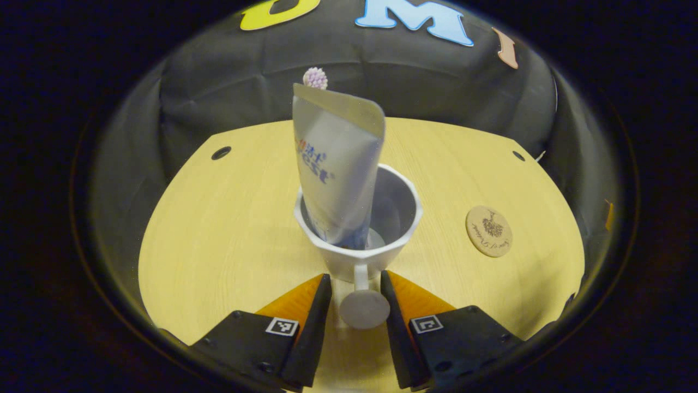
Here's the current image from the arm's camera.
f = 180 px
1. How much distance separates the camera from the coaster near (x=489, y=230)?
A. 9.2 centimetres
B. 18.8 centimetres
B
2. How far away from the viewer does point (x=457, y=102) sit?
A. 208.1 centimetres
B. 41.1 centimetres
C. 121.2 centimetres
D. 70.6 centimetres
B
3. What distance is there between the coaster near (x=489, y=230) and point (x=497, y=210)?
A. 5.9 centimetres
B. 3.8 centimetres
A
4. How long would a straight line from point (x=245, y=278) to point (x=457, y=102) be?
A. 29.5 centimetres
B. 46.3 centimetres
C. 72.6 centimetres
D. 18.8 centimetres
C
5. Please determine how far apart point (x=373, y=315) and point (x=428, y=214) are.
A. 32.9 centimetres
B. 17.0 centimetres
C. 63.8 centimetres
D. 8.8 centimetres
B
